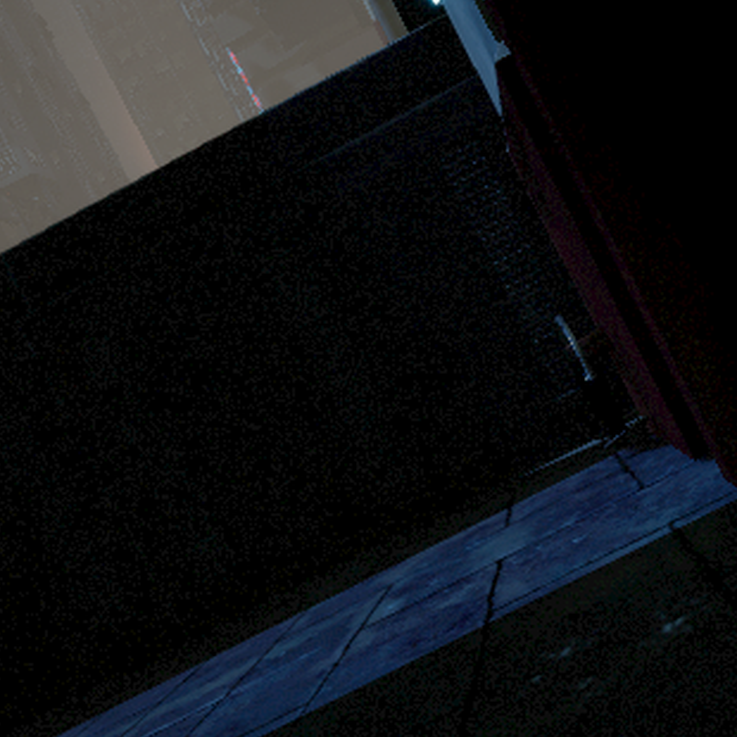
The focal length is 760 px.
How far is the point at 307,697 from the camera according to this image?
65.6 inches

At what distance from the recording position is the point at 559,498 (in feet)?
7.64

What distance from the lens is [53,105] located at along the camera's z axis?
69.3 meters

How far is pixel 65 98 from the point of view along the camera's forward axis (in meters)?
72.6

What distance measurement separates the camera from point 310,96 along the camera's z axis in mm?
3648

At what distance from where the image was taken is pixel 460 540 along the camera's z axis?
2538 mm

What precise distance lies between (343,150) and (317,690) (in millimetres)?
2421

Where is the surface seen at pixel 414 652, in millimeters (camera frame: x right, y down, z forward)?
(107, 586, 1552)

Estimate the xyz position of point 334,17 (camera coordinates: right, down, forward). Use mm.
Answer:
(-1660, -24476, 56232)

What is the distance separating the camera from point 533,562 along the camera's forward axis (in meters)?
1.73

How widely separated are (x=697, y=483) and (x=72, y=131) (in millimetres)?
77661

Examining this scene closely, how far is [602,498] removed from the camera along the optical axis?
200 cm

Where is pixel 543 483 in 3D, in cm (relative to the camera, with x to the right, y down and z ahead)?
(67, 44, 278)

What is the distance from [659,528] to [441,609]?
0.58 meters

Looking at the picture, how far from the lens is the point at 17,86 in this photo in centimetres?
6689
